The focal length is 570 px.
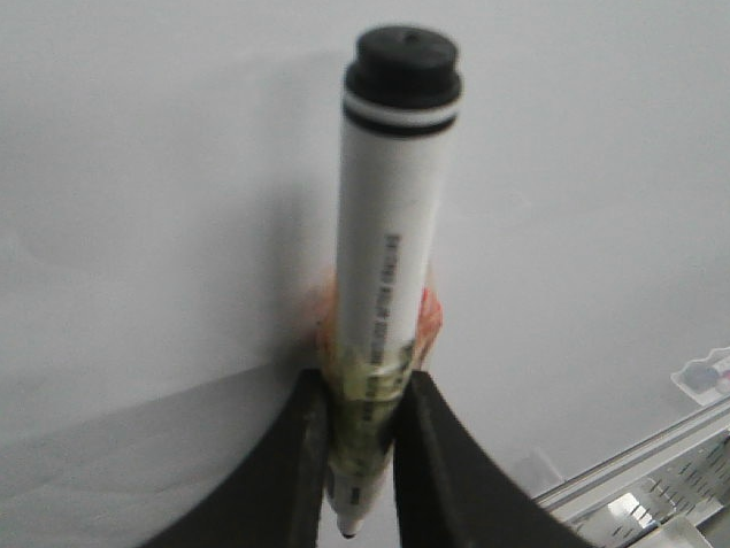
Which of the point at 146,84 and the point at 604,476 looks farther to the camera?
the point at 604,476

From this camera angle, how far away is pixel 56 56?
0.213 ft

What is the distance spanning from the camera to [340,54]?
0.081 m

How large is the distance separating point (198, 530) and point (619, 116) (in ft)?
0.364

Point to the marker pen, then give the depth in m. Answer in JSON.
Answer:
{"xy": [389, 249], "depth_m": 0.080}

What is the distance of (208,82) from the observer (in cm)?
7.5

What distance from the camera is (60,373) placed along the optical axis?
9.4 centimetres

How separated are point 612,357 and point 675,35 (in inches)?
5.01

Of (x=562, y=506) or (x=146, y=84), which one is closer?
(x=146, y=84)

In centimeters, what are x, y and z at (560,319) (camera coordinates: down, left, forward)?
(1.4, -5.8, 17.0)

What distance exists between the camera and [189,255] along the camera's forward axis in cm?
9.1

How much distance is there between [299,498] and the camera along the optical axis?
2.86 inches

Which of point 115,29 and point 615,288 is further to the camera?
point 615,288

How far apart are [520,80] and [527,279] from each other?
5.9cm

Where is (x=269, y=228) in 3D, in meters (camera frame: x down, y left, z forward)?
(-0.008, 0.016, 0.095)

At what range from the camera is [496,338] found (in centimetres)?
15.8

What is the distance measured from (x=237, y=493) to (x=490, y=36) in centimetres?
7.8

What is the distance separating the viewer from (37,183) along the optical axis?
73mm
